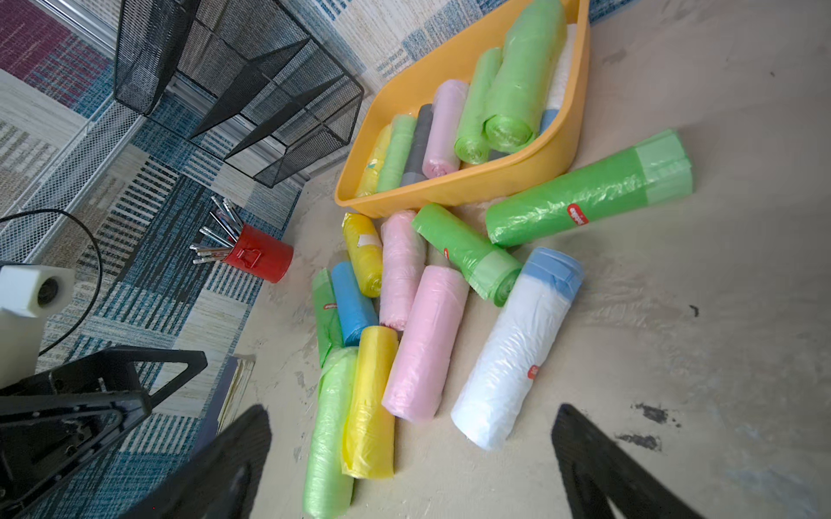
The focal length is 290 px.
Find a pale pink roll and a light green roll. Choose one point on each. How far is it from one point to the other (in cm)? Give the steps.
Pale pink roll: pixel (422, 359), depth: about 26.8 cm
Light green roll: pixel (535, 38), depth: about 27.5 cm
Difference across the image: about 30.0 cm
Depth difference = 27.5 - 26.8 = 0.7 cm
Total distance = sqrt(difference across the image^2 + depth difference^2) = sqrt(30.0^2 + 0.7^2) = 30.0 cm
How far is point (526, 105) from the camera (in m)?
0.259
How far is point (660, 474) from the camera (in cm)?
17.3
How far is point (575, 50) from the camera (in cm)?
25.6
